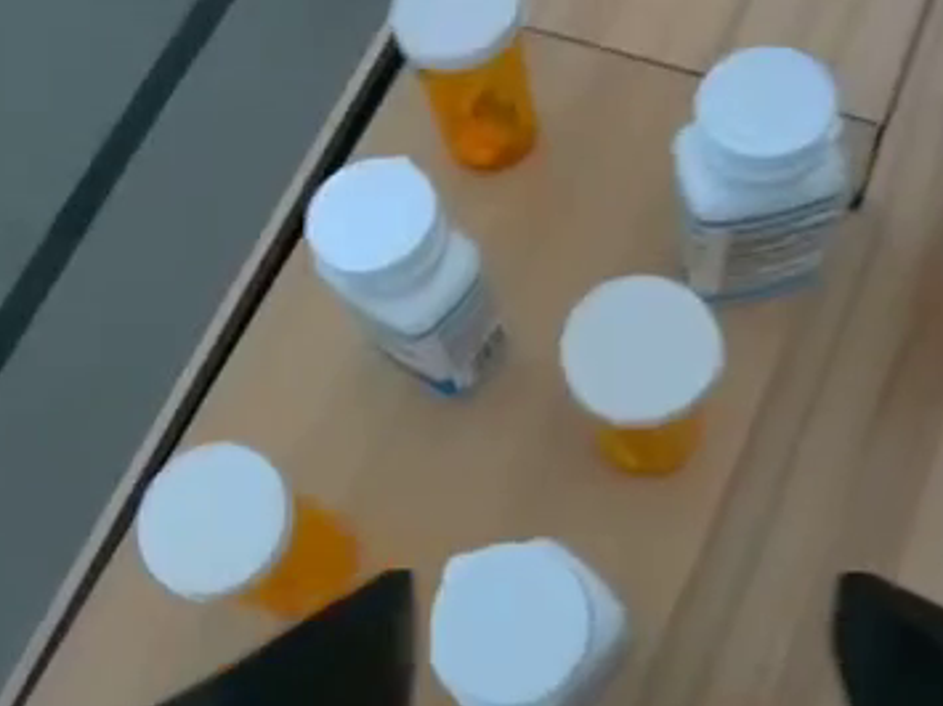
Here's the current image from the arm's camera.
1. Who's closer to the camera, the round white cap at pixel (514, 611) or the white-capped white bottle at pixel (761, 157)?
The round white cap.
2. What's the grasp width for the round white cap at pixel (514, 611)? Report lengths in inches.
1.5 inches.
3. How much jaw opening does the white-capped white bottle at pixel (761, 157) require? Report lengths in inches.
1.9 inches.
